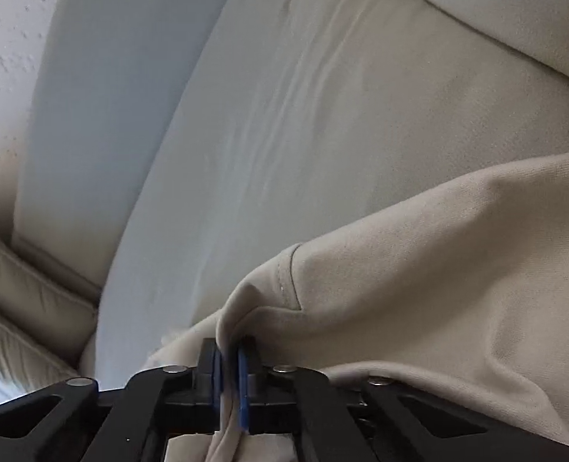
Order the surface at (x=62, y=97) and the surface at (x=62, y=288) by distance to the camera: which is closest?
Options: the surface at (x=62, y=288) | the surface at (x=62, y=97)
the surface at (x=62, y=97)

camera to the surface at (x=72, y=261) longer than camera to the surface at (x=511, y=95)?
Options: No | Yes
Yes

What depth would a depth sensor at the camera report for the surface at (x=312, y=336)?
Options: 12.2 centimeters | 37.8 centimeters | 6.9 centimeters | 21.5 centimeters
12.2 centimeters

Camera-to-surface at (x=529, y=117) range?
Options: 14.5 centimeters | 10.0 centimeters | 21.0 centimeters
10.0 centimeters

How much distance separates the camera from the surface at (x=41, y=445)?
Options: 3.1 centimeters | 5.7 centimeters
5.7 centimeters

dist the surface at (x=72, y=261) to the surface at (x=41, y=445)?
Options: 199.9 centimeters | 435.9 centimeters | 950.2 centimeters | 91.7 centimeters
91.7 centimeters

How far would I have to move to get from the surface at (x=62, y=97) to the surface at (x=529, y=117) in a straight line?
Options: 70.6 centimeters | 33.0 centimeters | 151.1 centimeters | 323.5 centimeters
70.6 centimeters

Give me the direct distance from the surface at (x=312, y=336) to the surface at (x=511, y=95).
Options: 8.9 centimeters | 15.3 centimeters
8.9 centimeters

